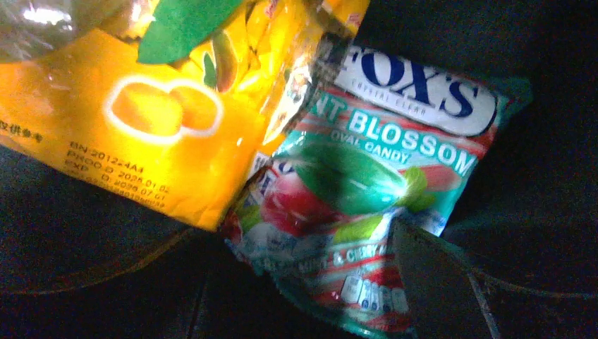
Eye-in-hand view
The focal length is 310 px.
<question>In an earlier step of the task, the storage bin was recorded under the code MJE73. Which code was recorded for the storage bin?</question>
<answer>Code MJE73</answer>
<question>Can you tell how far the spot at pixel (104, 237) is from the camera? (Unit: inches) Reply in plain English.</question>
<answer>The estimated depth of the spot at pixel (104, 237) from the camera is 5.5 inches.</answer>
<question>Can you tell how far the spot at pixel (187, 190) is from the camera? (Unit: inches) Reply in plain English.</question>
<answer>Looking through the camera, the spot at pixel (187, 190) is about 4.3 inches away.</answer>
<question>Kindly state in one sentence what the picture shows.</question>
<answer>The picture shows a yellow-orange package and a green and red package resting side by side on a dark surface.</answer>
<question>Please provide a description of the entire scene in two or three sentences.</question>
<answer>Two glossy packages lie close together against a dark background. One is yellow-orange with pictures of fruit and printed date codes, and the other is green and red with a white label near its top. A dark, blurred shape partly covers the lower right part of the green and red package.</answer>
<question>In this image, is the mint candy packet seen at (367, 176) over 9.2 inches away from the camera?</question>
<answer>nope</answer>
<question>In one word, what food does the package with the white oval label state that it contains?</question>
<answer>Candy</answer>
